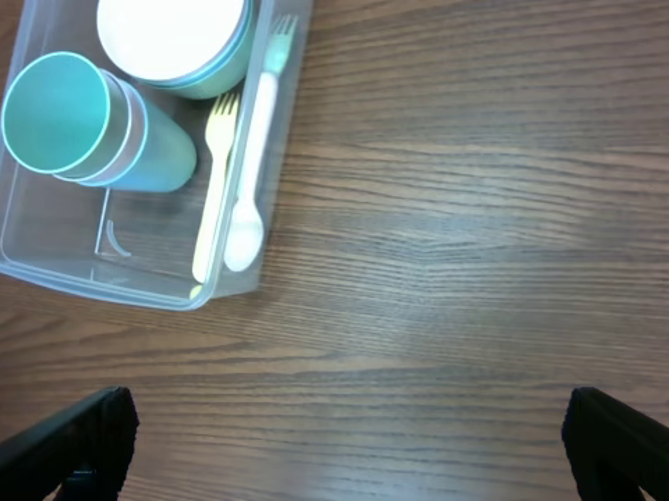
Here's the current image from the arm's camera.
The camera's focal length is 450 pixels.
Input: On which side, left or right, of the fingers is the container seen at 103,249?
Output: Pretty sure it's left.
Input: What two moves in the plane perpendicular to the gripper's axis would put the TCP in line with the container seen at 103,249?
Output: Shift 213 millimeters left and 95 millimeters down.
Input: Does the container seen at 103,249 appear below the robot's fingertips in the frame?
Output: No.
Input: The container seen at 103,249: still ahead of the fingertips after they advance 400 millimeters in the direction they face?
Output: No.
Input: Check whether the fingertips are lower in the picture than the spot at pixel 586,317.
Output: Yes.
